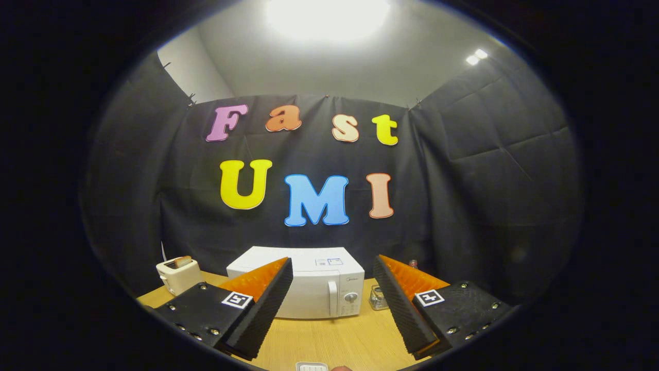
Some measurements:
> Find a white microwave and give the pixel. If something is missing from the image, reply "can't see it".
<304, 289>
> how far away is the spot at pixel <306, 212> from the camera in this shot
Report lengths in cm.
84.5 cm
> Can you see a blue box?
Nope
> At what distance from the camera does the spot at pixel <472, 225> appear, in cm?
58.2 cm
